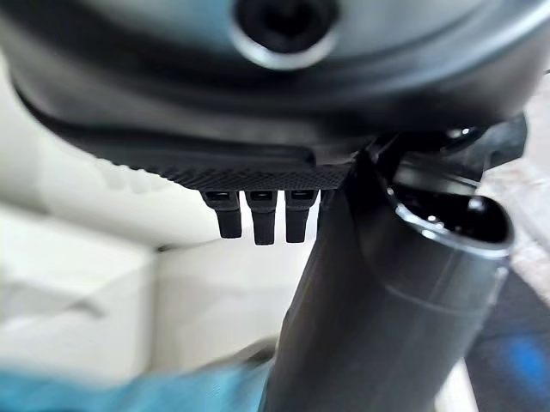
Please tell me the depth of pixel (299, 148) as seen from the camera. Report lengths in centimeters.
~6.2 cm.
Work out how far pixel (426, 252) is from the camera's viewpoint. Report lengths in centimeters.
~4.8 cm.
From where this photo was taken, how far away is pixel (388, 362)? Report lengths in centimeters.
~6.2 cm.
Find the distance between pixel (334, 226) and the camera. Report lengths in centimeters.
~6.5 cm.
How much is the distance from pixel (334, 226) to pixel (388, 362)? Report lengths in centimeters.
~3.5 cm.
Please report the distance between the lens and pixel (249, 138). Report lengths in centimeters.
~6.0 cm.
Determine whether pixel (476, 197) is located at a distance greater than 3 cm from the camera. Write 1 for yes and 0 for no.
1
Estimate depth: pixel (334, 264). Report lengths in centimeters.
~6.5 cm.
